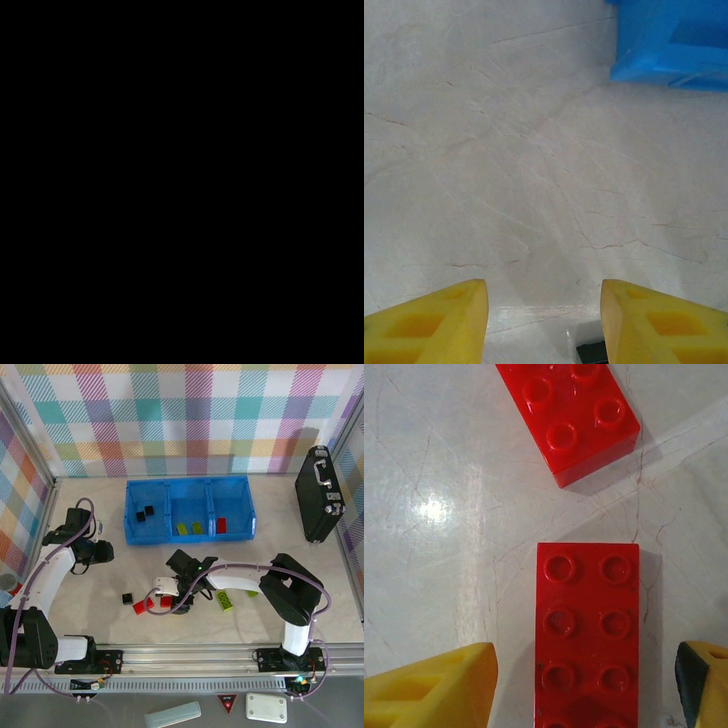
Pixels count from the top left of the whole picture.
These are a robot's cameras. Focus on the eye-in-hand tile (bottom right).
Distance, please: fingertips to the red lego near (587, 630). Estimated at 1.0 cm.
